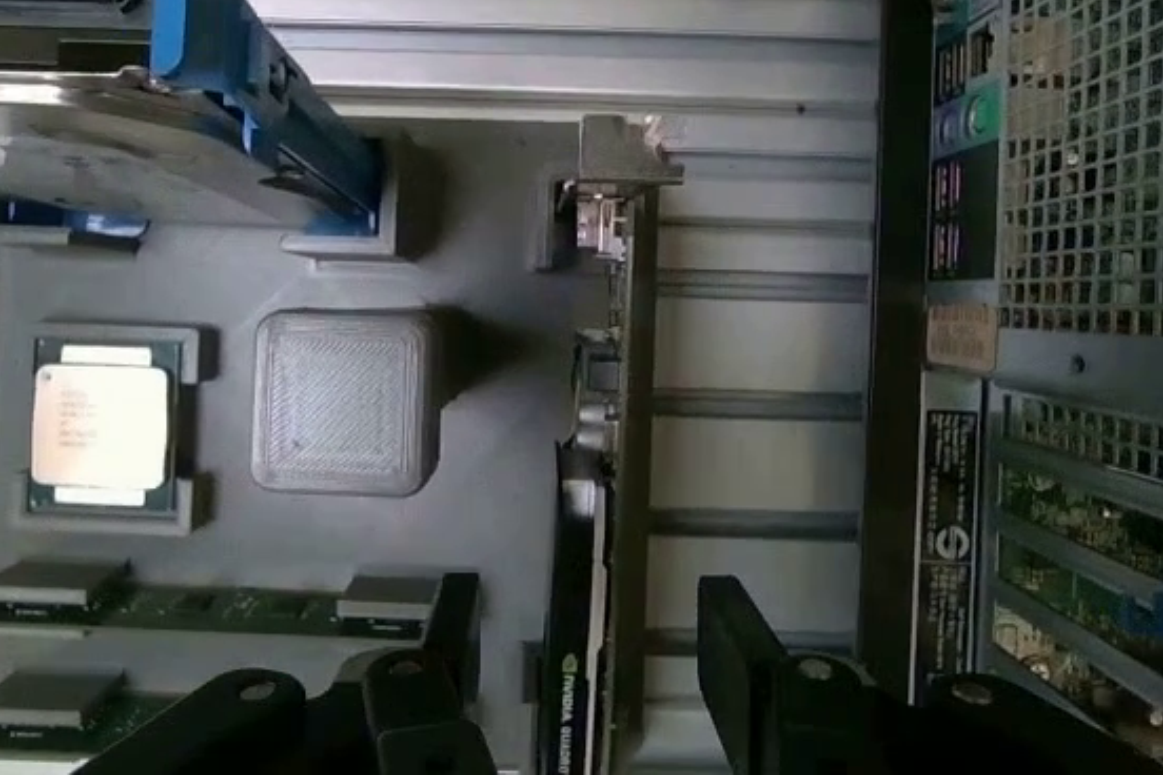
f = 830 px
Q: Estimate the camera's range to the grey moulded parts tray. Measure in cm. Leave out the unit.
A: 12.9
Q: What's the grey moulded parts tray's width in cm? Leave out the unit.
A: 2.9
